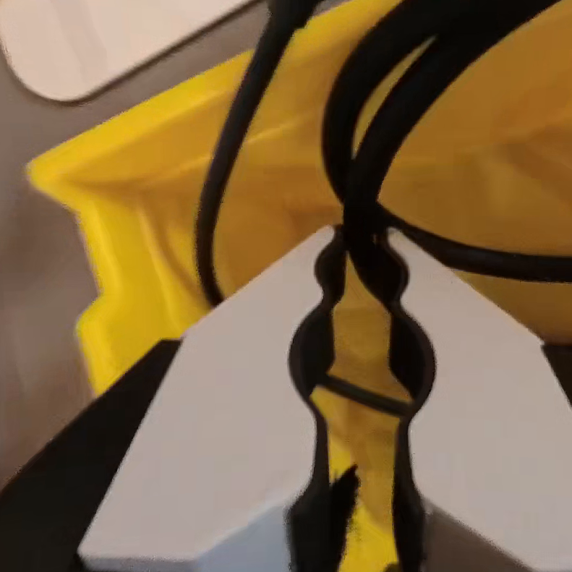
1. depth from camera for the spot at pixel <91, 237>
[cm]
14.0 cm.
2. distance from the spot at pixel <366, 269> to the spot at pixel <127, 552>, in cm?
8.8 cm.
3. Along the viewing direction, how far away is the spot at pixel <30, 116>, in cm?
26.3 cm.
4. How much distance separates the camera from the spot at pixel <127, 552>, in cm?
6.7 cm.
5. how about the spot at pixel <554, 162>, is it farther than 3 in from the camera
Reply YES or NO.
YES.
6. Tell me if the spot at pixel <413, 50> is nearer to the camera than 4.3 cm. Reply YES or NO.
NO.
